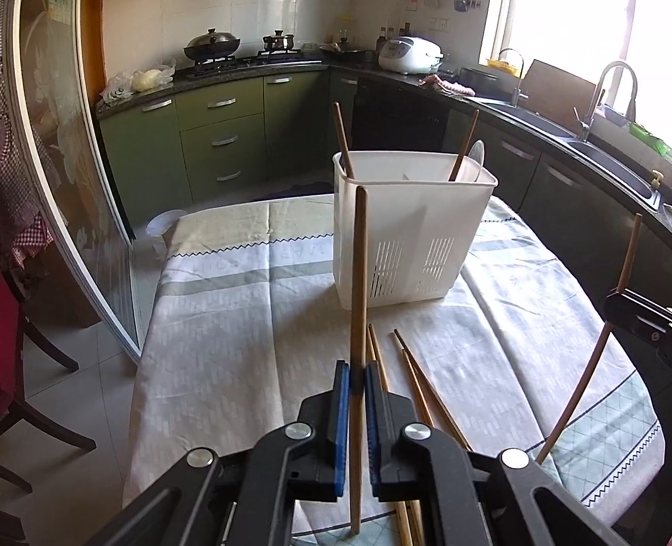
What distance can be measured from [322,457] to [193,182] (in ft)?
5.867

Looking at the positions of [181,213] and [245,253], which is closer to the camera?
[245,253]

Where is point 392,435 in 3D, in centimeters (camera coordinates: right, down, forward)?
(1.6, 4.6, 7.9)

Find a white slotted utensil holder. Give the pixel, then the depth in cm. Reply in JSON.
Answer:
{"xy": [409, 226], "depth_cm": 26.7}

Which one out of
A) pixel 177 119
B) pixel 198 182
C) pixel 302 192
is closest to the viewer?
pixel 177 119

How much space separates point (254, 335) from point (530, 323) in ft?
1.074

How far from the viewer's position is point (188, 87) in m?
1.209

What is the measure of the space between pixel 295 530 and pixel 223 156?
1.736m

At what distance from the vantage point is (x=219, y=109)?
4.525 feet

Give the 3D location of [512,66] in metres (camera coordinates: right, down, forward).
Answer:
(0.848, -1.059, 1.129)

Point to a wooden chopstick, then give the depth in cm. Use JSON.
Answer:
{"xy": [359, 287], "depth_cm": 12.1}

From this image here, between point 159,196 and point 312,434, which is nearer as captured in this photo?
point 312,434

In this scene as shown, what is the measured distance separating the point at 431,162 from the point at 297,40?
2143 mm

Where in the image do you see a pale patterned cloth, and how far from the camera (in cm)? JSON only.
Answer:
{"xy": [236, 327], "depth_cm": 31.8}

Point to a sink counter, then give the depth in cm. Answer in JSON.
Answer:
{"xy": [607, 160], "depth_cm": 81.5}

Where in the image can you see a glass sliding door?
(63, 165)

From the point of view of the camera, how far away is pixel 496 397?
0.264 m

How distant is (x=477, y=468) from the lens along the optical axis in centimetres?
6.8

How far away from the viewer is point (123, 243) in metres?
1.353

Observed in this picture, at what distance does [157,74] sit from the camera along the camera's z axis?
1.238m

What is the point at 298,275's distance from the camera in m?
0.377

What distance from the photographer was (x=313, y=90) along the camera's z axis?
1566 millimetres
